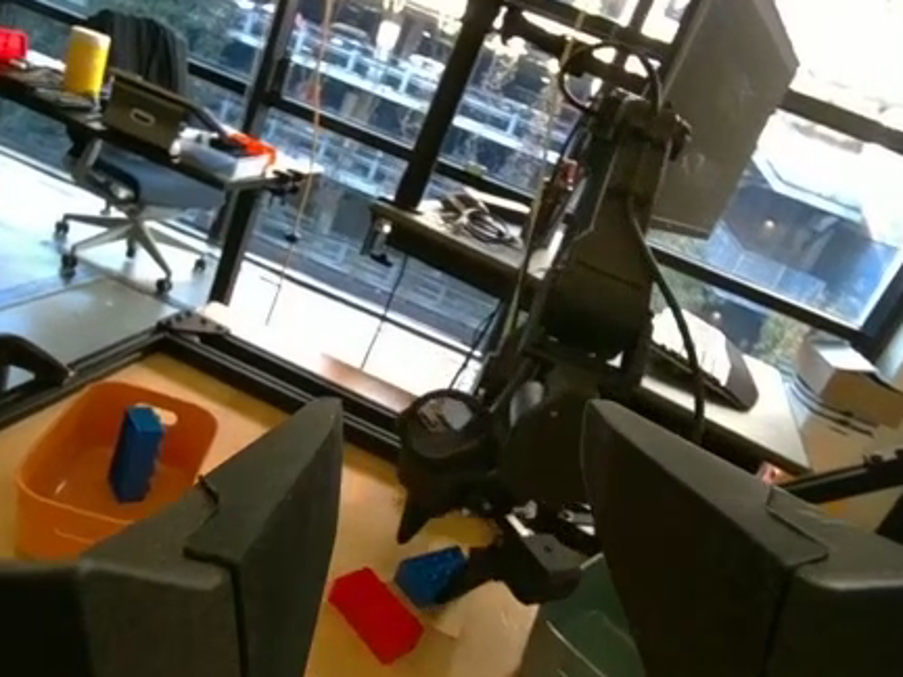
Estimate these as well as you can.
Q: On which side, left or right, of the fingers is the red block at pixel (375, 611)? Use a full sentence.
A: Relative to the end effector, the red block at pixel (375, 611) falls on the left.
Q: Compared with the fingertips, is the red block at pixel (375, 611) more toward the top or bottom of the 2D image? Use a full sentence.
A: The red block at pixel (375, 611) is nearer the bottom of the 2D image than the fingertips.
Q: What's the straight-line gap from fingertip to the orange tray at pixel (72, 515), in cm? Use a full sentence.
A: The gap from the gripper tips to the orange tray at pixel (72, 515) is around 37.3cm.
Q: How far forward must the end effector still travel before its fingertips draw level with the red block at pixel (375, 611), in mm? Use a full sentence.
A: Along the tool axis, the red block at pixel (375, 611) sits beyond the tool tip by 278mm.
